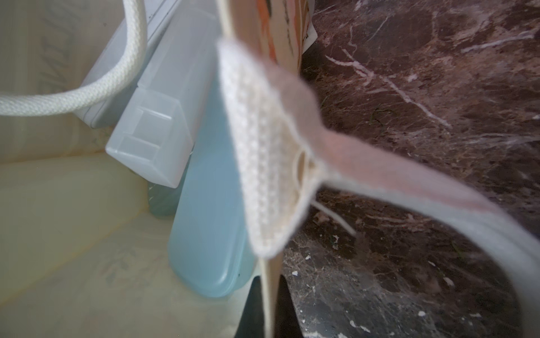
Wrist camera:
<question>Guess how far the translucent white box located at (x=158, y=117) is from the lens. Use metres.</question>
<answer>roughly 0.122 m</answer>
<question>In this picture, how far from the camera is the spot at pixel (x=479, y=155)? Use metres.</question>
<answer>roughly 0.147 m</answer>
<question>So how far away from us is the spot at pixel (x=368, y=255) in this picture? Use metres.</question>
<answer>roughly 0.165 m</answer>
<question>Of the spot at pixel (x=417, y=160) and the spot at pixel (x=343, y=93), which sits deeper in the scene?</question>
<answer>the spot at pixel (x=343, y=93)</answer>
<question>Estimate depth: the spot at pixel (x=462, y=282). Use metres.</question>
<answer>roughly 0.132 m</answer>
